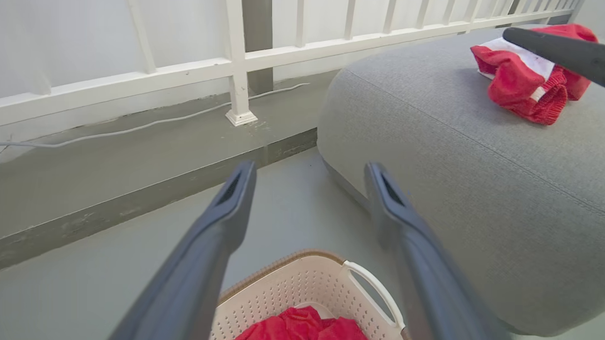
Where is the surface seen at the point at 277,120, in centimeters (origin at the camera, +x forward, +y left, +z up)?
(80.5, 7.3, 14.9)

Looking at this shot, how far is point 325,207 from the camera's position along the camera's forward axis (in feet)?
2.204

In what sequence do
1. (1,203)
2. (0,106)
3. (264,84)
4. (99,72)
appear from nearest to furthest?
(0,106) → (1,203) → (99,72) → (264,84)

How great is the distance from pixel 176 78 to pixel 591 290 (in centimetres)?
77.8

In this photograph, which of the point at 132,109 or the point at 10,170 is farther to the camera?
the point at 132,109

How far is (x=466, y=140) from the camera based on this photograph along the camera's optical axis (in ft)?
1.232

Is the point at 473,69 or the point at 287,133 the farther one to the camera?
the point at 287,133

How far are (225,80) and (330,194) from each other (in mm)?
534

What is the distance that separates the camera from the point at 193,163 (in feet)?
2.118

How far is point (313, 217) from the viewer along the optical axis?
646mm

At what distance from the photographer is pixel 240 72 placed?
0.694 meters

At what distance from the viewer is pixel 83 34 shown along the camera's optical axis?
0.645 metres

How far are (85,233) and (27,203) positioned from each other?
125mm

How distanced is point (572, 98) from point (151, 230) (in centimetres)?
80.0

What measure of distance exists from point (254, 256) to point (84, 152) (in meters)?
0.492

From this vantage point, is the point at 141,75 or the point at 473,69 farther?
the point at 141,75

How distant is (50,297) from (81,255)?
0.084m

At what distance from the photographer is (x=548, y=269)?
0.327 m

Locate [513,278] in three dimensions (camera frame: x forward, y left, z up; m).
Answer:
(0.361, -0.281, -0.145)

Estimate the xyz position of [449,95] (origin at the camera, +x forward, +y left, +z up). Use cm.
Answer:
(41.9, -23.2, 11.6)

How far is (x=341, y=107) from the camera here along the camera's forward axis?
526 millimetres

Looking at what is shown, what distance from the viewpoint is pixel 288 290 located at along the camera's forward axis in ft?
1.482

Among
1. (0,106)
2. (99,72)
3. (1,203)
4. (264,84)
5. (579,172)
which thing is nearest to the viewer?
(579,172)
